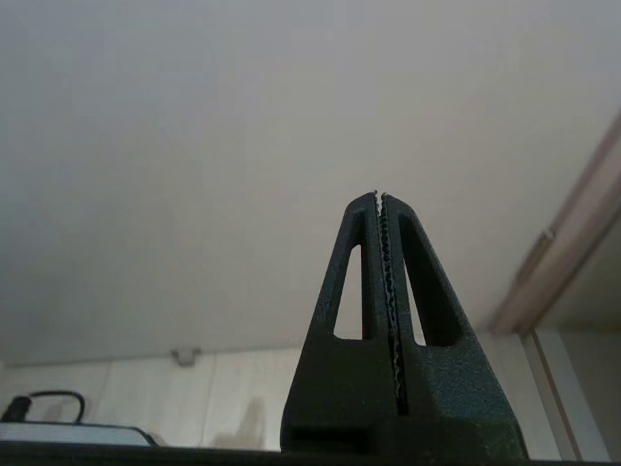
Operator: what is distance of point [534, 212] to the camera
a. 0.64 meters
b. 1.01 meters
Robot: a
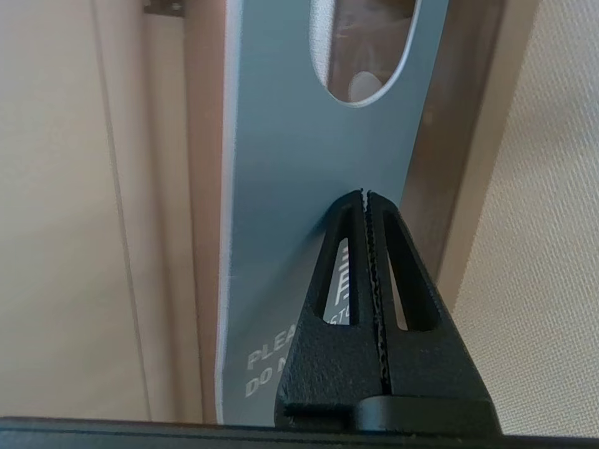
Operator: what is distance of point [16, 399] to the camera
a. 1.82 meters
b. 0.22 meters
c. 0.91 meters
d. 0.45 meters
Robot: d
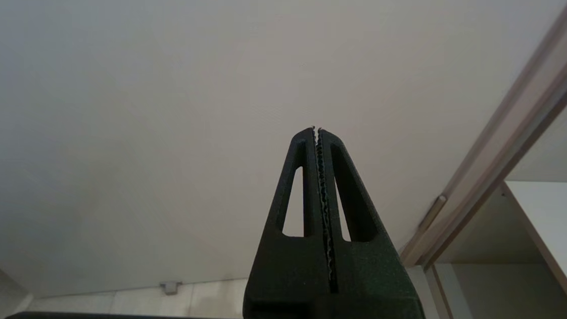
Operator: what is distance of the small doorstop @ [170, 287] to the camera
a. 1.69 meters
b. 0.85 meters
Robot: b
